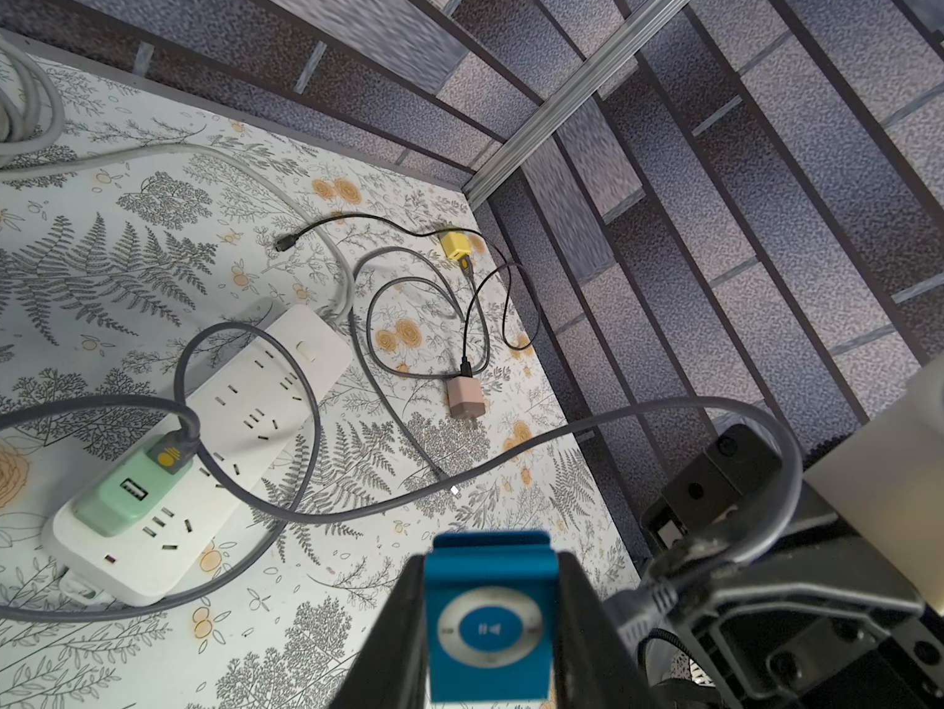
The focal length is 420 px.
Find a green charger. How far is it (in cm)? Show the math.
Position in the image: (142, 480)
Opposite edges: (122, 462), (158, 505)
Span in the image = √((158 - 122)² + (505 - 462)²) = 56 px
Real span ≈ 2.7 cm
Depth = focal length × real span / span in the image = 420 × 2.7 / 56 = 20.2 cm
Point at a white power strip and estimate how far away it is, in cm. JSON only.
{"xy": [250, 405], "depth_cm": 31.7}
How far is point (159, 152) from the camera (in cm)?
38.5
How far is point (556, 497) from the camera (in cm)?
59.5
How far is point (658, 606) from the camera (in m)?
0.108
